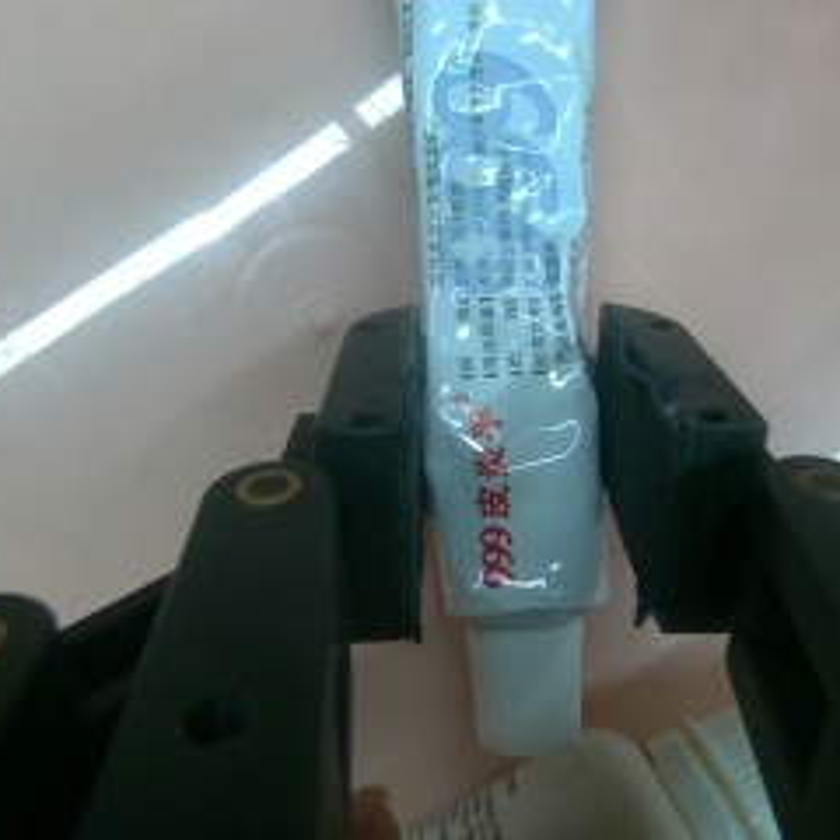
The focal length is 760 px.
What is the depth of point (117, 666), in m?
0.068
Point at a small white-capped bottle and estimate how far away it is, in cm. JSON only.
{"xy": [614, 799], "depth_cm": 9.2}
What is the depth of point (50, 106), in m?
0.111
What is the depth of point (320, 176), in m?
0.111
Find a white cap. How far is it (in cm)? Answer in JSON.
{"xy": [523, 659], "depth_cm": 9.5}
